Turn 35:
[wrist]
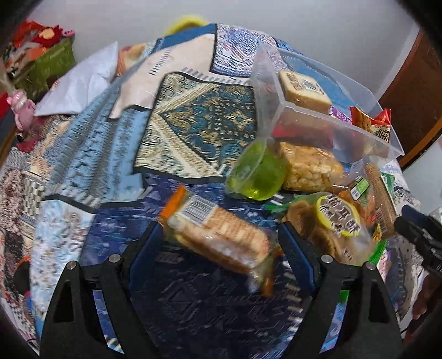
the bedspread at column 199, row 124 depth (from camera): 20.1 cm
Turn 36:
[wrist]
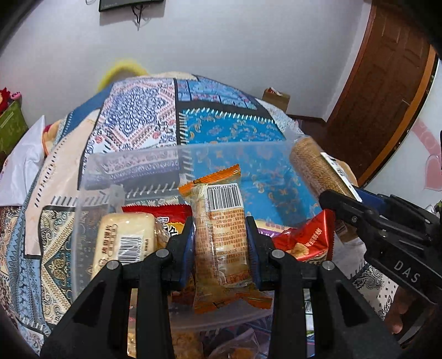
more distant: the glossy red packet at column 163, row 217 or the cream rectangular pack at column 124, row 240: the glossy red packet
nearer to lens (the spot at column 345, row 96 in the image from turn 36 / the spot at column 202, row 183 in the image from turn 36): the spot at column 202, row 183 in the image from turn 36
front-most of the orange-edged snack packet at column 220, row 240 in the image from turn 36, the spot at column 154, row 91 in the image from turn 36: the orange-edged snack packet at column 220, row 240 in the image from turn 36
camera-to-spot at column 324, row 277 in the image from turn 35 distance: 5.3 cm
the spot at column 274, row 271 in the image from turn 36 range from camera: 7.0 cm
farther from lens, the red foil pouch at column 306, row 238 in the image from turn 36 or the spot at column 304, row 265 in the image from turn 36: the red foil pouch at column 306, row 238 in the image from turn 36
